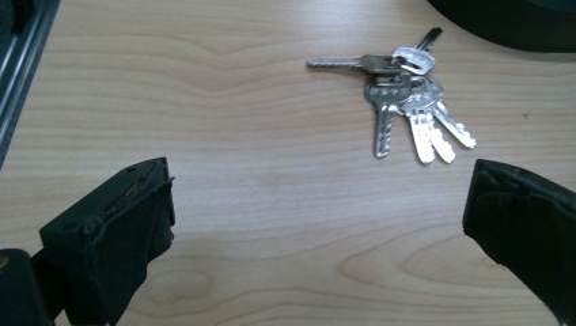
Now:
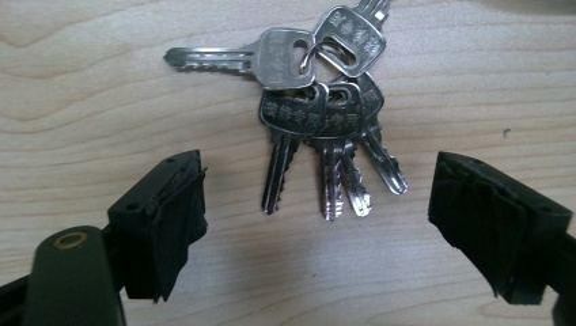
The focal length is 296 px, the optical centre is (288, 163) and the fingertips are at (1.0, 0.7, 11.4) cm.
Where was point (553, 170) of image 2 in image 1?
[570, 141]
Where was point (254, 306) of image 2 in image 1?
[378, 240]
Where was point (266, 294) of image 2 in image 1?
[387, 227]
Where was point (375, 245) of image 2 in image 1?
[464, 188]
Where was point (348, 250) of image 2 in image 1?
[445, 191]
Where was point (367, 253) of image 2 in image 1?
[460, 195]
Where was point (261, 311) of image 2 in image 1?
[384, 246]
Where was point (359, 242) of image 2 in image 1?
[452, 185]
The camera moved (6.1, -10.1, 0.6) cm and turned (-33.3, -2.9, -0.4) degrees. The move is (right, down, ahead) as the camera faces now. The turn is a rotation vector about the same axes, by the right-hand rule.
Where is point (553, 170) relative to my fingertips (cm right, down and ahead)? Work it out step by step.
Same point in image 1: (570, 141)
Lens distortion: small
With the camera's turn undone = (570, 141) rotated by (33.3, 2.9, 0.4) degrees = (683, -70)
Disparity in y = -70 − 170 = -240 px
Pixels from centre = -70 − 163 = -233 px
Depth = (focal length × move down − pixels from centre × move ahead) / disparity = (296 × (-10.1) − (-233) × 0.6) / (-240) = (-2989.6 − (-139.8)) / (-240) = -2849.8 / (-240) = 11.9 cm
Right of the camera = (x − centre x) × depth / focal length = (553 − 288) × 11.9 / 296 = 10.7 cm
Down from the camera = (y − centre y) × depth / focal length = (170 − 163) × 11.9 / 296 = 0.3 cm
From the fingertips = (right, down, depth) − fingertips = (10.7, 0.3, 11.9) − (1.0, 0.7, 11.4) = (9.7, -0.4, 0.5) cm
Would closing now pinch that exact spot? no
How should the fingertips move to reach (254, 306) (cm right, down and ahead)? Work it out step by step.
Same point in image 1: (378, 240)
Lens distortion: small
With the camera's turn undone = (378, 240) rotated by (33.3, 2.9, 0.4) degrees = (397, 63)
Disparity in y = 63 − 306 = -243 px
Pixels from centre = 63 − 163 = -100 px
Depth = (focal length × move down − pixels from centre × move ahead) / disparity = (296 × (-10.1) − (-100) × 0.6) / (-243) = (-2989.6 − (-60)) / (-243) = -2929.6 / (-243) = 12.1 cm
Right of the camera = (x − centre x) × depth / focal length = (254 − 288) × 12.1 / 296 = -1.4 cm
Down from the camera = (y − centre y) × depth / focal length = (306 − 163) × 12.1 / 296 = 5.8 cm
From the fingertips = (right, down, depth) − fingertips = (-1.4, 5.8, 12.1) − (1.0, 0.7, 11.4) = (-2.4, 5.1, 0.7) cm
Would closing now pinch that exact spot? no
